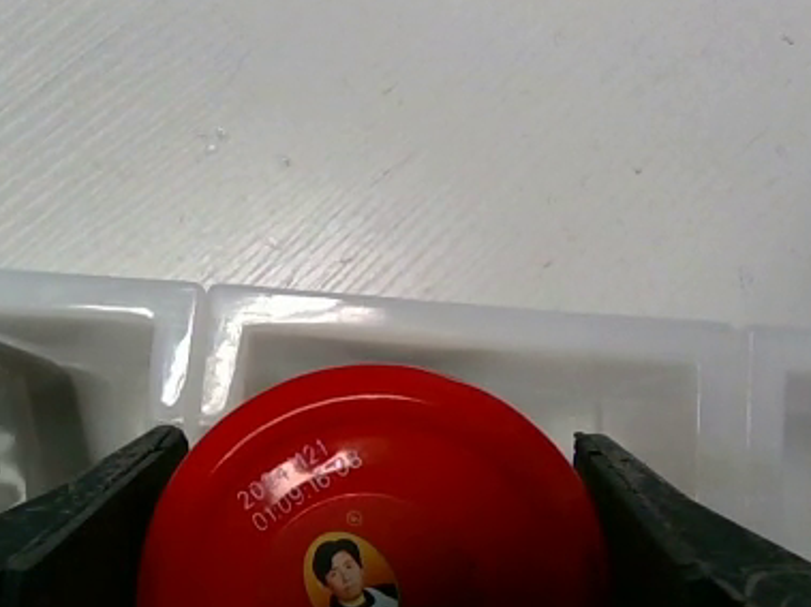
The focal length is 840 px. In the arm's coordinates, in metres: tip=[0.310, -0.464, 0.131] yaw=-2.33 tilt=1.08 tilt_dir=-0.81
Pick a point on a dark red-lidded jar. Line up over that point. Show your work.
Dark red-lidded jar: at (371, 552)
Going straight down, the gripper lands at: (381, 450)
Offset right in the picture ≈ -0.003 m
Offset up in the picture ≈ -0.016 m
Picture right, in the arm's axes = (cos(yaw), sin(yaw)) = (cos(-2.33), sin(-2.33)) = (-0.688, -0.725)
Picture up, in the arm's axes = (-sin(yaw), cos(yaw)) = (0.725, -0.688)
Move = offset right × picture right + offset up × picture up = -0.003 × (-0.688, -0.725) + (-0.016) × (0.725, -0.688) = (-0.010, 0.013) m
Goal = tip + move = (0.310, -0.464) + (-0.010, 0.013) = (0.300, -0.451) m
Distance to move = √((-0.010)² + 0.013²) = 0.016 m
Lined up already (within 0.02 m)? 0.016 < 0.02, so yes
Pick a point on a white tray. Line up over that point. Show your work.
White tray: at (471, 323)
Going straight down, the gripper lands at: (381, 450)
Offset right in the picture ≈ 0.021 m
Offset up in the picture ≈ 0.031 m
Picture right, in the arm's axes = (cos(yaw), sin(yaw)) = (cos(-2.33), sin(-2.33)) = (-0.688, -0.725)
Picture up, in the arm's axes = (-sin(yaw), cos(yaw)) = (0.725, -0.688)
Move = offset right × picture right + offset up × picture up = 0.021 × (-0.688, -0.725) + 0.031 × (0.725, -0.688) = (0.008, -0.037) m
Goal = tip + move = (0.310, -0.464) + (0.008, -0.037) = (0.318, -0.501) m
Distance to move = √(0.008² + (-0.037)²) = 0.038 m
Lined up already (within 0.02 m)? 0.038 ≥ 0.02, so no
